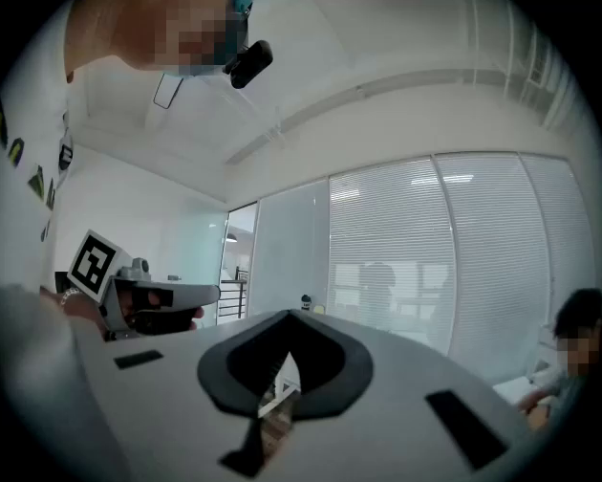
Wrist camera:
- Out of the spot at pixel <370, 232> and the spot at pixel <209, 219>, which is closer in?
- The spot at pixel <370, 232>
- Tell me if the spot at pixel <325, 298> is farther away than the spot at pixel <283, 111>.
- No
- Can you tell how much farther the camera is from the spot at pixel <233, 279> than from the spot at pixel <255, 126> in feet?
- 2.2 feet
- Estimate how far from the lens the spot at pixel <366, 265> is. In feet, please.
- 3.8 feet
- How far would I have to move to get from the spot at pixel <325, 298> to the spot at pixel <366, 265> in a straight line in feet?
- 1.6 feet
